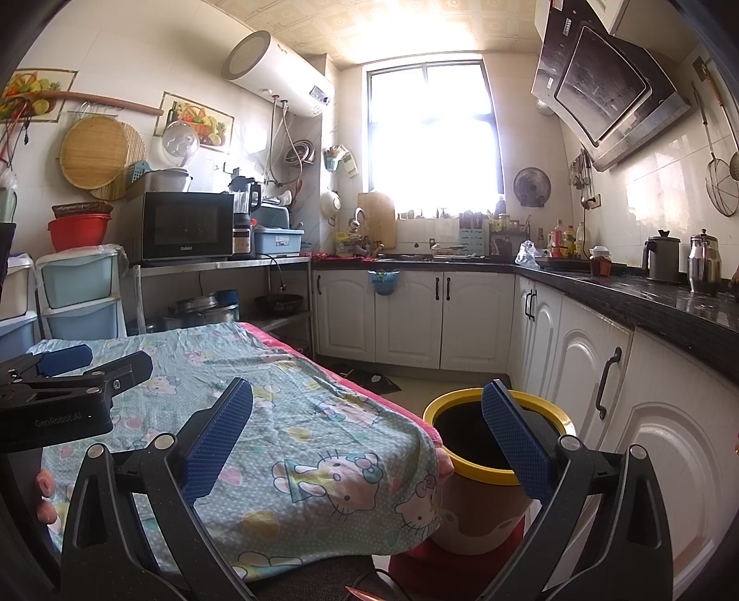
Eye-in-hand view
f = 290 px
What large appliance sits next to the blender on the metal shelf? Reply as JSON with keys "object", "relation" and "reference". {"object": "microwave", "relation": "next to", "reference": "blender"}
Along the viewing direction, how far away is the spot at pixel (468, 241)? A rough figure will do. 2.0 metres
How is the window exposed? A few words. Overexposed, blown out white
Could you check which is nearer to the camera, the spot at (407, 384) or the cloth at (277, 430)? the cloth
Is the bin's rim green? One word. No
The cloth at (277, 430) to the spot at (407, 384), how far? A rough figure will do. 1.4 metres
For the spot at pixel (583, 208) and the spot at pixel (179, 212), whose distance to the camera is larger? the spot at pixel (583, 208)
